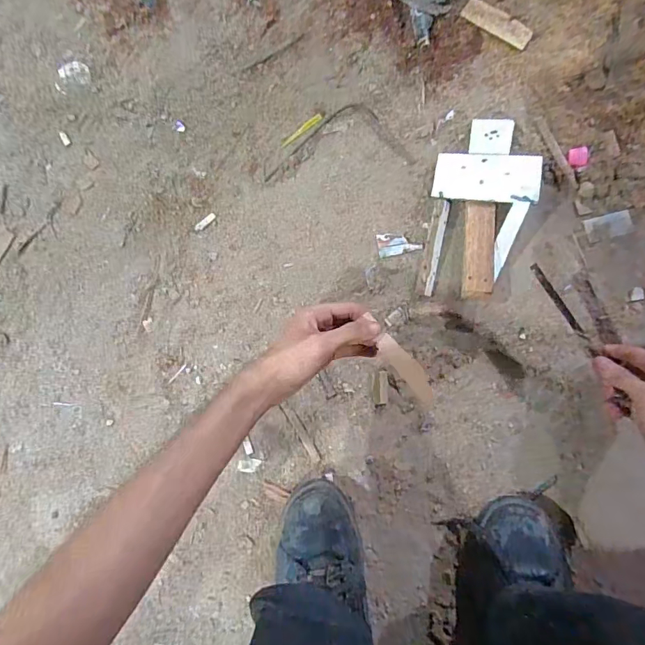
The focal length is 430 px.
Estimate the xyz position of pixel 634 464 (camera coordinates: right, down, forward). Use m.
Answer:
(0.362, 0.164, 0.502)

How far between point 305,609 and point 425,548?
0.660ft

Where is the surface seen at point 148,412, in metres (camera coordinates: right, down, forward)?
(-0.225, 0.116, 0.561)

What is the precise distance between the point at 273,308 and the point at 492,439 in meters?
0.316

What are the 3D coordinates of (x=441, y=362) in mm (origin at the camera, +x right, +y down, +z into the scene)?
(148, 50, 540)

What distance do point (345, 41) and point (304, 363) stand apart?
47.7 centimetres

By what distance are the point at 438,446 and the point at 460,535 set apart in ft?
0.346

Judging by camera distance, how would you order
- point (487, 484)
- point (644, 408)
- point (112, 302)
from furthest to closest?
point (112, 302)
point (487, 484)
point (644, 408)

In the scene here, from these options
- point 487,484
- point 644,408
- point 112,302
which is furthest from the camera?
point 112,302

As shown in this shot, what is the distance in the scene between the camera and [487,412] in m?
0.526

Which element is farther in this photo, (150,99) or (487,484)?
(150,99)

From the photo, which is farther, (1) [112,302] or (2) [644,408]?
(1) [112,302]

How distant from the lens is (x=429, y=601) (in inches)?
20.09

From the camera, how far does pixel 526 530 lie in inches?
18.22

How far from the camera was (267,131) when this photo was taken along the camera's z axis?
594mm

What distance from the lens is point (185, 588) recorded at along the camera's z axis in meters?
0.537

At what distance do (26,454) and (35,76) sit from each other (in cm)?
53.7

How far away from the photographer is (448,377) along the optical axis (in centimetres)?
53.6

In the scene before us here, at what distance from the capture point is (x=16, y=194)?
0.610m

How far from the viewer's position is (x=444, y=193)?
543 mm

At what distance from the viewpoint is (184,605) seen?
535 mm

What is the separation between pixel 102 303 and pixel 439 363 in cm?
45.0

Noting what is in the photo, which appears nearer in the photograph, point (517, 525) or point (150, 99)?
point (517, 525)
